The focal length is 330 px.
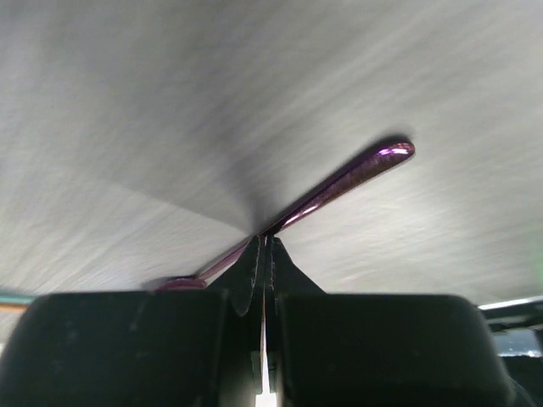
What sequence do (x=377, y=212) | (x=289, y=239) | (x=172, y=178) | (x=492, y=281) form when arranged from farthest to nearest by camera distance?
(x=492, y=281), (x=289, y=239), (x=377, y=212), (x=172, y=178)

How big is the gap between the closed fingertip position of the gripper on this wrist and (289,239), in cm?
1.4

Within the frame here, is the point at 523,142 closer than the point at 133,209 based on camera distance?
Yes

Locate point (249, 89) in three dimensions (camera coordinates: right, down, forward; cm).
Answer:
(-0.6, -2.7, 8.0)

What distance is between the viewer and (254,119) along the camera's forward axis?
0.089 metres

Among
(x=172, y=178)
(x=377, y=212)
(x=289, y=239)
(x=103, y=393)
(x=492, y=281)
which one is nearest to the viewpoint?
(x=103, y=393)

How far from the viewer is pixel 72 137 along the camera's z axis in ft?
0.310

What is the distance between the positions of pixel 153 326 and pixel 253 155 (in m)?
0.075

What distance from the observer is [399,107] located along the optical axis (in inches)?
3.35

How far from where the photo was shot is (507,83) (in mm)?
78

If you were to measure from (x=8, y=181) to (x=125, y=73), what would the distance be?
73 millimetres

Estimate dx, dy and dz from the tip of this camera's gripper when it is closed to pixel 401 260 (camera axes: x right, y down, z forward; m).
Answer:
(0.075, 0.014, 0.035)

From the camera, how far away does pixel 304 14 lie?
6.4 centimetres

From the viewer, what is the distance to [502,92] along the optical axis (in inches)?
3.19

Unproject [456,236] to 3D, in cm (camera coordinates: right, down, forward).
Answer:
(8.8, 1.6, 15.7)

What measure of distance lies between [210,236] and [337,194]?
2.58 inches

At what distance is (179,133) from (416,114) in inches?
2.54

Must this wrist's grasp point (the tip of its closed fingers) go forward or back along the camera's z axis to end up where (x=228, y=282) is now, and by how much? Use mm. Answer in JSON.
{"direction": "back", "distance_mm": 59}

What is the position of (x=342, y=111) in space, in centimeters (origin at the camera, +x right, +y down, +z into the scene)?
(1.8, -2.4, 8.6)

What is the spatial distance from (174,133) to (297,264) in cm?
11.7

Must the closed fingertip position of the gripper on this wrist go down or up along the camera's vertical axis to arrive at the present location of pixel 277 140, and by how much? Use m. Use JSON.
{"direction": "up", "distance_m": 0.036}

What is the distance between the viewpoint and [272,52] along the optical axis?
0.071 metres

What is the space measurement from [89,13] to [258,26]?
0.107ft

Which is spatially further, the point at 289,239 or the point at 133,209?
the point at 289,239

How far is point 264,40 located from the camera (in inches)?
2.71

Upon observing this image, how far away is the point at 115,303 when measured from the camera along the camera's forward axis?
34 mm

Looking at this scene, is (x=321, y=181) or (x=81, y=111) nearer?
(x=81, y=111)
